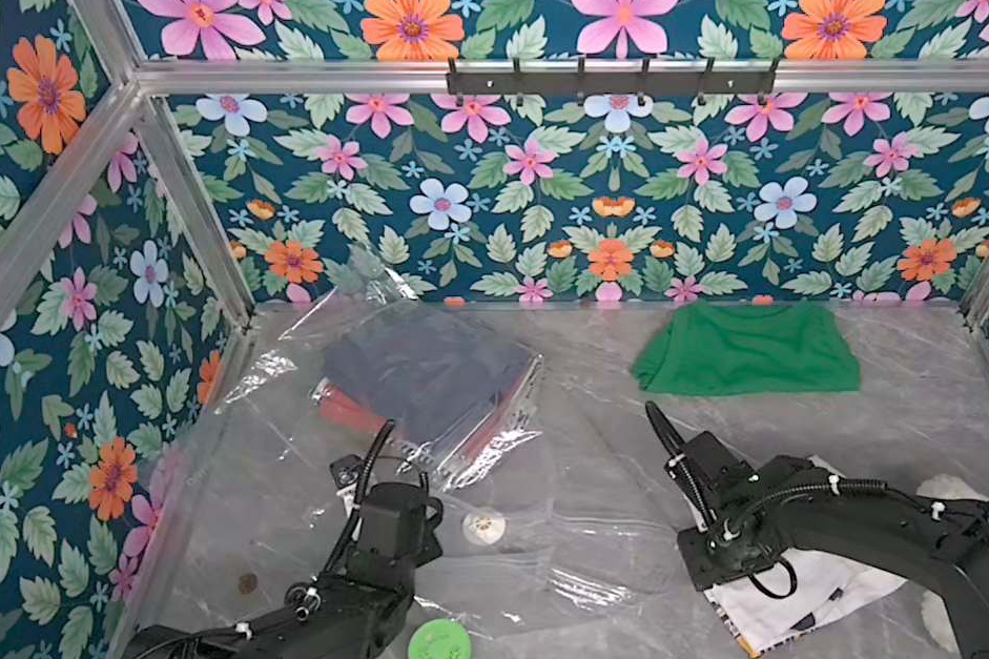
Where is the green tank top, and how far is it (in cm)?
(703, 355), 113.1 cm
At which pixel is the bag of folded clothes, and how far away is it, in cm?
(455, 387), 102.4 cm
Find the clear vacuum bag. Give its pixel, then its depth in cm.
(577, 532), 90.3 cm
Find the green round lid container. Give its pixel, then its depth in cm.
(439, 647), 83.6 cm
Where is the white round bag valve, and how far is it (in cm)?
(482, 528), 96.4 cm
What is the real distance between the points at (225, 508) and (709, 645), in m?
0.638
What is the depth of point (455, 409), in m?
0.990
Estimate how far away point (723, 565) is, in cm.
82.8
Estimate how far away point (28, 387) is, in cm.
80.3
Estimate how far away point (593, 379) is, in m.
1.144
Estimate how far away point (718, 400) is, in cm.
112.1
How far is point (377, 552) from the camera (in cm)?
72.0
